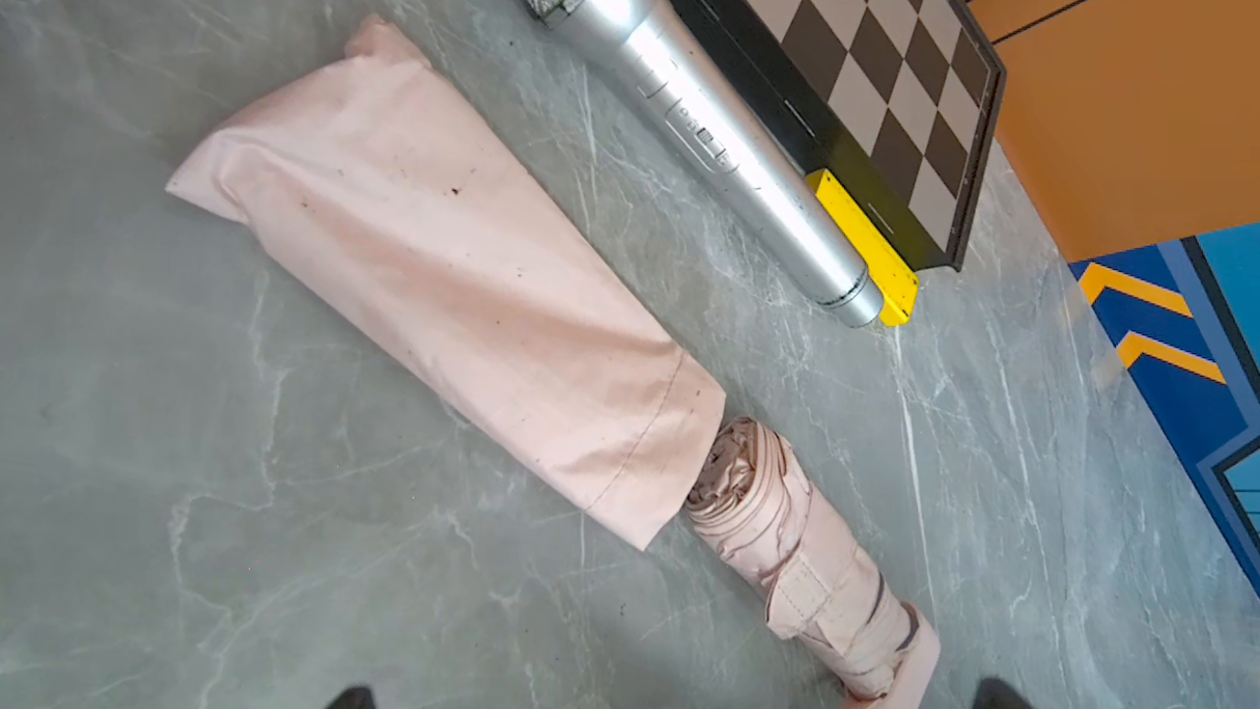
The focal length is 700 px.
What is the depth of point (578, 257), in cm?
25.6
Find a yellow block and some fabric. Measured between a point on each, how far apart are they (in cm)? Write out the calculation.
Yellow block: at (892, 274), depth ≈ 38.5 cm
Fabric: at (381, 192), depth ≈ 21.2 cm
Gap across the image ≈ 20.8 cm
Depth gap = 38.5 - 21.2 = 17.3 cm
Total distance = √(gap across the image² + depth gap²) = √(20.8² + 17.3²) = 27.1 cm
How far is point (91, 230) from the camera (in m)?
0.19
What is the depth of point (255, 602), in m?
0.20
